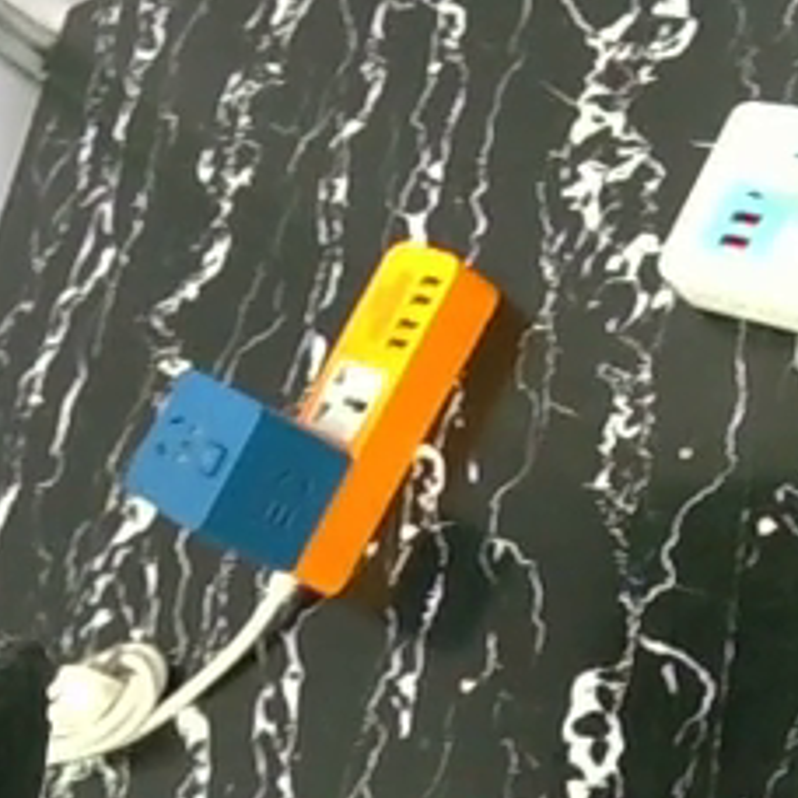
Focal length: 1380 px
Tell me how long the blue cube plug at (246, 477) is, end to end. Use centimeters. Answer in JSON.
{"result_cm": 8.0}
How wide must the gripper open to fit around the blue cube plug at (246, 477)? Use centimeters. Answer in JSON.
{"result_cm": 5.7}
